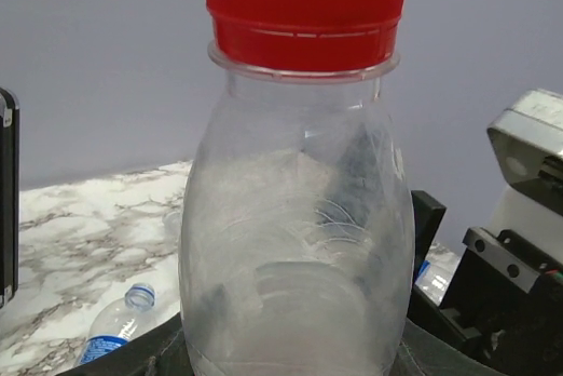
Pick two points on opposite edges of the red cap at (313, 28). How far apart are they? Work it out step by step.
Actual size: about 3.1 cm
Opposite edges: (215, 28), (396, 28)
Apparent size = 396 - 215 = 181 px
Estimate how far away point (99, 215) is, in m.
0.605
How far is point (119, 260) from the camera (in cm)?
54.7
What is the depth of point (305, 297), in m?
0.077
